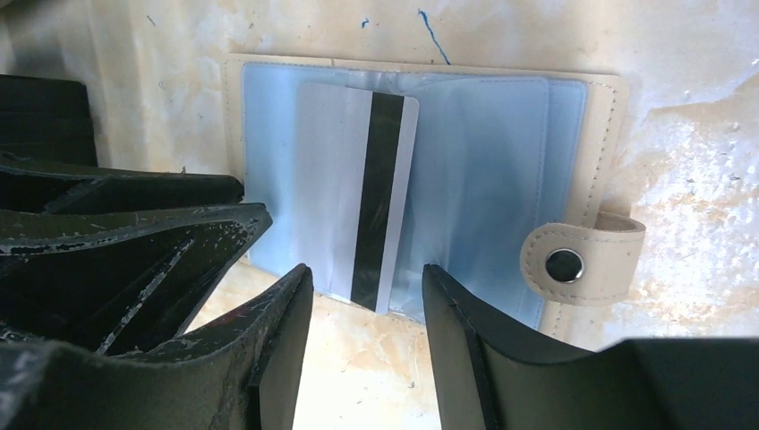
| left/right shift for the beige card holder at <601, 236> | right by 6 cm |
